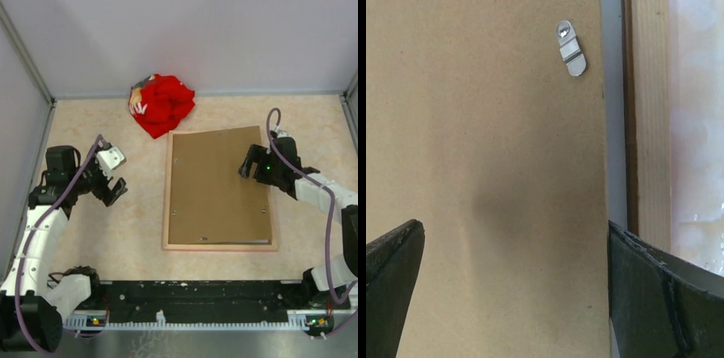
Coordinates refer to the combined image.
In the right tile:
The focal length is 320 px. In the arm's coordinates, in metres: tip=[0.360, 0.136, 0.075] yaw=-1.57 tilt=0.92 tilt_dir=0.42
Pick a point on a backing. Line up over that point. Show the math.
Backing: at (448, 149)
Spot straight below the gripper: (523, 220)
Error right in the image ~ -0.053 m
Error up in the image ~ 0.037 m
Image right, in the arm's axes = (cos(yaw), sin(yaw)) = (cos(-1.57), sin(-1.57)) = (0.001, -1.000)
Image up, in the arm's axes = (-sin(yaw), cos(yaw)) = (1.000, 0.001)
Move = error right * image right + error up * image up = -0.053 * (0.001, -1.000) + 0.037 * (1.000, 0.001) = (0.037, 0.053) m
New position = tip + move = (0.360, 0.136) + (0.037, 0.053) = (0.397, 0.189) m
Distance to move = sqrt(0.037**2 + 0.053**2) = 0.065 m
Lined up before moving (within 0.02 m)? 0.065 >= 0.02, so no
